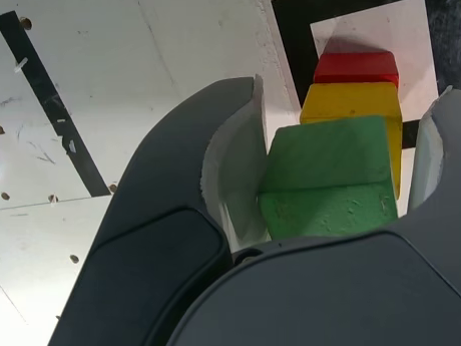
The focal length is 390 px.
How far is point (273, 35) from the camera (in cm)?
23.0
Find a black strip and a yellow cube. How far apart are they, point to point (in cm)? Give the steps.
Black strip: pixel (11, 29), depth ≈ 26.9 cm
Yellow cube: pixel (345, 99), depth ≈ 17.2 cm
Gap in the image plane ≈ 21.7 cm
Depth gap = 26.9 - 17.2 = 9.7 cm
Distance = √(gap in the image plane² + depth gap²) = √(21.7² + 9.7²) = 23.8 cm
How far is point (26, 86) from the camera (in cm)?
28.7
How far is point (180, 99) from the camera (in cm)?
26.2
